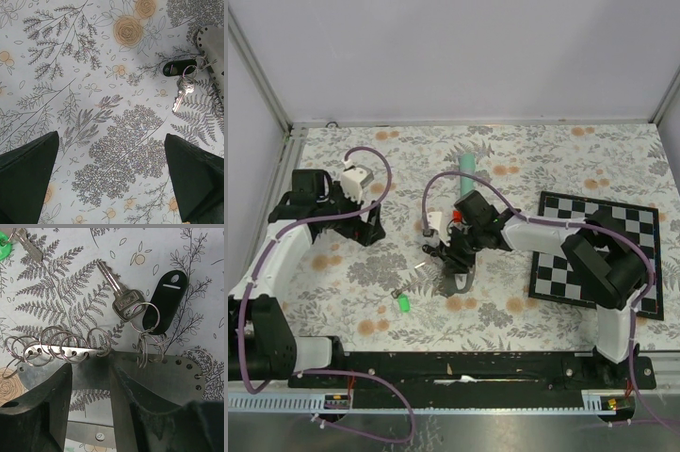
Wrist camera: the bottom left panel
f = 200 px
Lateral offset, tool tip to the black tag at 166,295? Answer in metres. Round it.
right by 0.05 metres

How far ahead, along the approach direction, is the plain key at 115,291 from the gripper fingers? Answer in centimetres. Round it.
5 centimetres

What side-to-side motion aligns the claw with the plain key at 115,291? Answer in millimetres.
right by 20 millimetres

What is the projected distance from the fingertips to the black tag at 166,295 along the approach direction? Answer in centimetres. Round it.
4 centimetres

